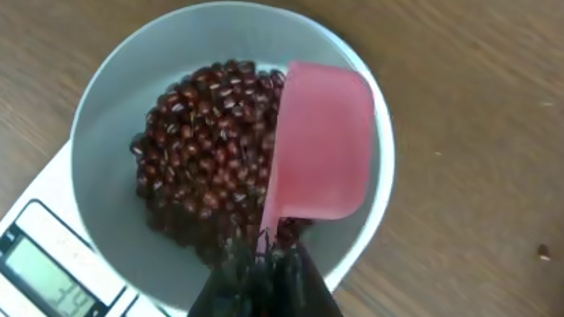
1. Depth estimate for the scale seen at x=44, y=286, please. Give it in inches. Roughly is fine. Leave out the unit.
9
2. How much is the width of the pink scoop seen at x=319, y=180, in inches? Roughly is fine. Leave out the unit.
1
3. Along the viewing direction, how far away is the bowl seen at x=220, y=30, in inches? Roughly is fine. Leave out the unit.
8
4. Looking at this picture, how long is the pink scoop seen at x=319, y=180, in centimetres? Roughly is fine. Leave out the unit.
4
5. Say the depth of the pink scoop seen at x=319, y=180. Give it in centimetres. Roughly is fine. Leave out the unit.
11
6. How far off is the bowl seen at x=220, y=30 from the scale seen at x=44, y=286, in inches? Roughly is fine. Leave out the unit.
6
